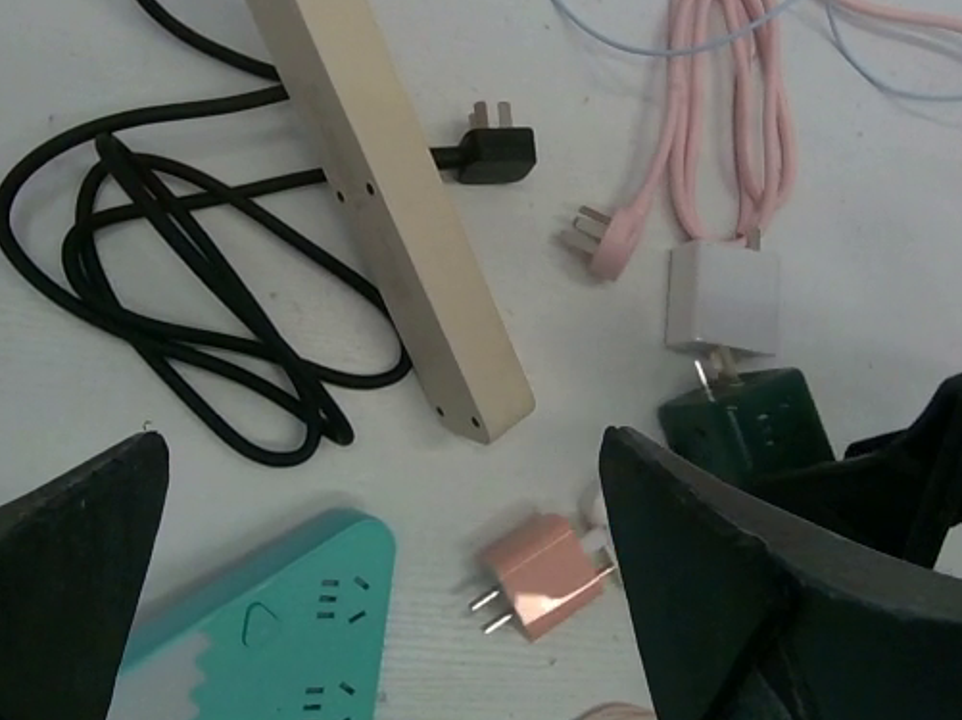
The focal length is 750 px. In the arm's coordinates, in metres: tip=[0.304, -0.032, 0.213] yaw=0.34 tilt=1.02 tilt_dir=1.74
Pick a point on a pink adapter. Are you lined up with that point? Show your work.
Pink adapter: at (546, 573)
Spot straight below the gripper: (279, 433)
Error right in the picture ≈ 0.122 m
Error up in the picture ≈ -0.063 m
Picture right, in the arm's axes = (cos(yaw), sin(yaw)) = (cos(0.34), sin(0.34)) = (0.943, 0.333)
Picture up, in the arm's axes = (-sin(yaw), cos(yaw)) = (-0.333, 0.943)
Move = error right * picture right + error up * picture up = 0.122 * (0.943, 0.333) + (-0.063) * (-0.333, 0.943) = (0.136, -0.019) m
Target = tip + move = (0.304, -0.032) + (0.136, -0.019) = (0.440, -0.051) m
Distance to move = sqrt(0.136^2 + (-0.019)^2) = 0.137 m
Lined up (within 0.02 m)? 0.137 >= 0.02, so no
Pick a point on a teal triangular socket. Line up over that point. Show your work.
Teal triangular socket: at (262, 655)
Spot straight below the gripper: (279, 433)
Error right in the picture ≈ -0.008 m
Error up in the picture ≈ -0.085 m
Picture right, in the arm's axes = (cos(yaw), sin(yaw)) = (cos(0.34), sin(0.34)) = (0.943, 0.333)
Picture up, in the arm's axes = (-sin(yaw), cos(yaw)) = (-0.333, 0.943)
Move = error right * picture right + error up * picture up = -0.008 * (0.943, 0.333) + (-0.085) * (-0.333, 0.943) = (0.021, -0.083) m
Target = tip + move = (0.304, -0.032) + (0.021, -0.083) = (0.325, -0.115) m
Distance to move = sqrt(0.021^2 + (-0.083)^2) = 0.086 m
Lined up already (within 0.02 m)? 0.086 >= 0.02, so no
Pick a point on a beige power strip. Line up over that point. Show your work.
Beige power strip: at (377, 173)
Spot straight below the gripper: (279, 433)
Error right in the picture ≈ 0.027 m
Error up in the picture ≈ 0.100 m
Picture right, in the arm's axes = (cos(yaw), sin(yaw)) = (cos(0.34), sin(0.34)) = (0.943, 0.333)
Picture up, in the arm's axes = (-sin(yaw), cos(yaw)) = (-0.333, 0.943)
Move = error right * picture right + error up * picture up = 0.027 * (0.943, 0.333) + 0.100 * (-0.333, 0.943) = (-0.008, 0.103) m
Target = tip + move = (0.304, -0.032) + (-0.008, 0.103) = (0.296, 0.071) m
Distance to move = sqrt((-0.008)^2 + 0.103^2) = 0.103 m
Lined up already (within 0.02 m)? 0.103 >= 0.02, so no
